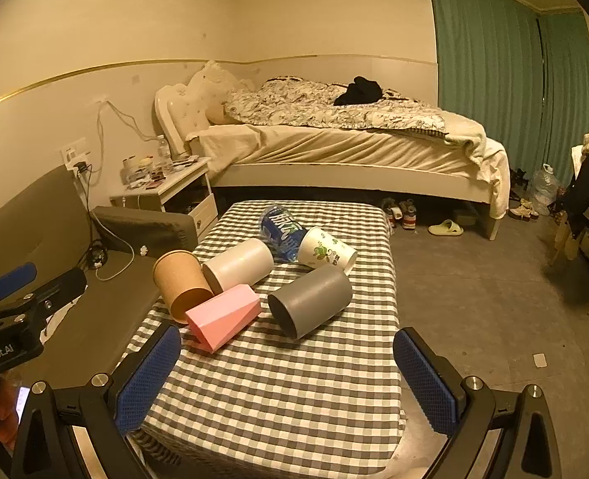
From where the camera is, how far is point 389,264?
445 mm

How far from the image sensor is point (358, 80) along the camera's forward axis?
1.733m

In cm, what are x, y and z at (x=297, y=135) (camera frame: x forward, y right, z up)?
(130.4, 1.7, 56.1)

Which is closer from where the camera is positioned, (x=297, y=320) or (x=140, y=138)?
(x=297, y=320)

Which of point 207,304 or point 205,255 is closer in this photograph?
point 207,304

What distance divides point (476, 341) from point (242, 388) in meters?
0.961

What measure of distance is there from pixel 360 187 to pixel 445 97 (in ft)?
6.360

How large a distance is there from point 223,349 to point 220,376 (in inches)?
1.70

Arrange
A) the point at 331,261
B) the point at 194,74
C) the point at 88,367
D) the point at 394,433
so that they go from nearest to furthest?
the point at 394,433
the point at 331,261
the point at 88,367
the point at 194,74

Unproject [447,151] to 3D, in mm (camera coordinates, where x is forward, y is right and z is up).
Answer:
(1122, 807, 477)

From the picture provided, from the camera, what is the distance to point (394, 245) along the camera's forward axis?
4.340 ft

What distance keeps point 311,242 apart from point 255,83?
277.3 centimetres

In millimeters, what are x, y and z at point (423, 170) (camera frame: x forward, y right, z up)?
(1211, 693, 378)

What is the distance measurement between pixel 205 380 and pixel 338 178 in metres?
1.237

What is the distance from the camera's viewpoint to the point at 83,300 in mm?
666

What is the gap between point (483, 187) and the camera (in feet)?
3.717

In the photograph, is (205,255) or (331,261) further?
(205,255)

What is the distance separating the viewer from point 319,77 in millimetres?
2325

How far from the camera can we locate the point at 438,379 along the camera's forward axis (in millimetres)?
68

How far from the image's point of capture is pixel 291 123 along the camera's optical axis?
1.370 metres

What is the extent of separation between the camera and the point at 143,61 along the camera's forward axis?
107.1 centimetres

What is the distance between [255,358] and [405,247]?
3.926 feet

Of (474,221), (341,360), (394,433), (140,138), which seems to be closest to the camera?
(394,433)
